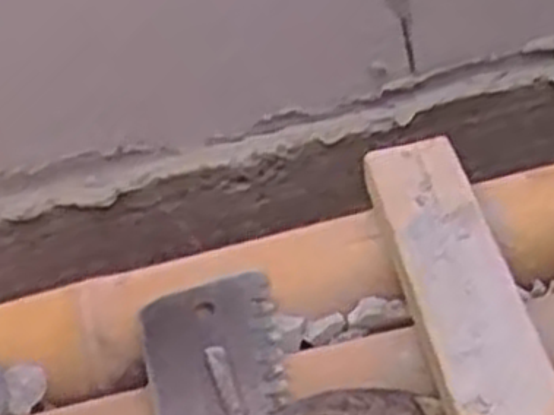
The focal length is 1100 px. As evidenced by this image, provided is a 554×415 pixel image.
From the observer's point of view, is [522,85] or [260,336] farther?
[522,85]

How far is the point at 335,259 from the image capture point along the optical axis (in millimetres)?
590

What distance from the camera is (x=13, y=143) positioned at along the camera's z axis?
0.83m

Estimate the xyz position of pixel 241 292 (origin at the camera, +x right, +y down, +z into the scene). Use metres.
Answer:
(-0.018, 0.043, 0.556)

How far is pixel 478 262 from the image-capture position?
50.7 cm

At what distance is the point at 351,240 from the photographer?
0.59 m

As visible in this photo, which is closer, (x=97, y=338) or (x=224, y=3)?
(x=97, y=338)

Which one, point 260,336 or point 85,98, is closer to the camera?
point 260,336

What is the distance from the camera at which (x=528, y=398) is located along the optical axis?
451 millimetres

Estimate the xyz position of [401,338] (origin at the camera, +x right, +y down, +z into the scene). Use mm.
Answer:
(60, 63, 534)

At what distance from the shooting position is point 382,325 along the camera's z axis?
0.54 meters

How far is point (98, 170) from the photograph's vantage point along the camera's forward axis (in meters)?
0.83

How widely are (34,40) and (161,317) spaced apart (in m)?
0.33

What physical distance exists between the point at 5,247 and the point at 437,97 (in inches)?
13.66

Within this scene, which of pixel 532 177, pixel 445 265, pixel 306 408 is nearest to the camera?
pixel 306 408

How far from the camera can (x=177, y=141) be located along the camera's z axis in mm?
833

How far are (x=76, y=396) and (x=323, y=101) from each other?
1.128ft

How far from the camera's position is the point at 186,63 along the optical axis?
80.6 cm

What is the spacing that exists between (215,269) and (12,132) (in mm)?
313

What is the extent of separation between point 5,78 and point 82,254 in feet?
0.47

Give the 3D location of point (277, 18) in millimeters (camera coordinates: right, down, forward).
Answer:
(0, -134, 782)

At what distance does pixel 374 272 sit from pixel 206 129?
0.29 metres

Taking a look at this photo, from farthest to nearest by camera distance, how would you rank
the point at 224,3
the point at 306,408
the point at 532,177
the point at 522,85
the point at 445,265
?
the point at 522,85 > the point at 224,3 > the point at 532,177 > the point at 445,265 > the point at 306,408
